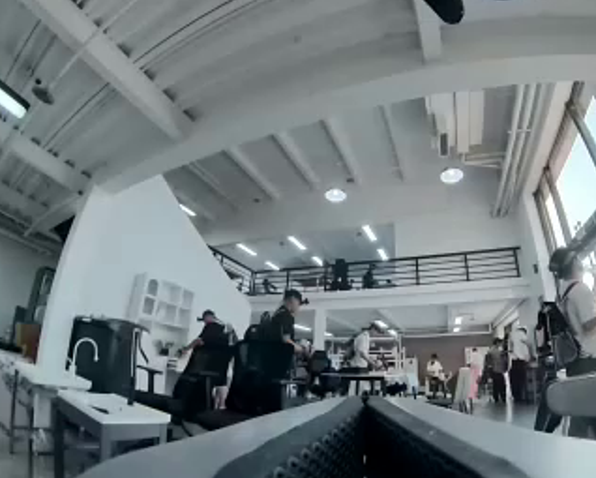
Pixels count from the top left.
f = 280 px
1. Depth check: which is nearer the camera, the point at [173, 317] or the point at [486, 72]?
The point at [486, 72].
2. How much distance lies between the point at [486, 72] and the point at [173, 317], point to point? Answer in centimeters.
Roughly 462 cm.
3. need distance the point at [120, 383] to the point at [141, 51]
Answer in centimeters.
Roughly 268 cm.
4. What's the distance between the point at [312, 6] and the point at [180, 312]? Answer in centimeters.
Roughly 421 cm.
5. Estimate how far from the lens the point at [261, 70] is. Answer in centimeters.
Roughly 180 cm.
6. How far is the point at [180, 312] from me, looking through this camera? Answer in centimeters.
Roughly 429 cm.
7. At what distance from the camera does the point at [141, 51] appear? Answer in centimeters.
Roughly 169 cm.
